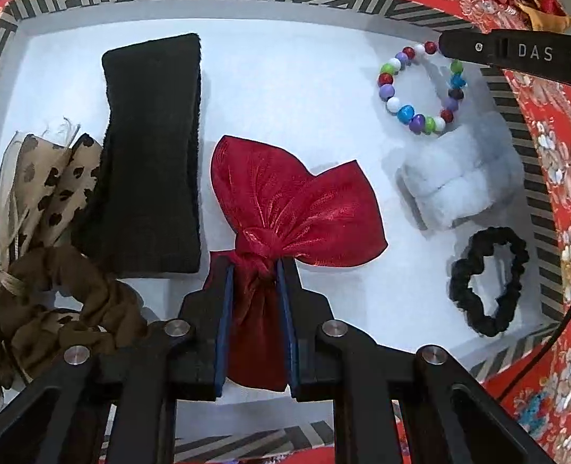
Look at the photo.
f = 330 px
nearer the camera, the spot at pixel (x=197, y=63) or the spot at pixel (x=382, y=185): the spot at pixel (x=197, y=63)
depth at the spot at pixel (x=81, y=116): 13.8cm
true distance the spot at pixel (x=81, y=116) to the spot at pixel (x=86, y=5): 7.3cm
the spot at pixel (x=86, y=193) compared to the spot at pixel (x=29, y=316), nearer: the spot at pixel (x=29, y=316)
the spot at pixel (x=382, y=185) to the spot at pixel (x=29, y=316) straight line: 17.9cm
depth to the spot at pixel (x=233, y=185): 12.9cm
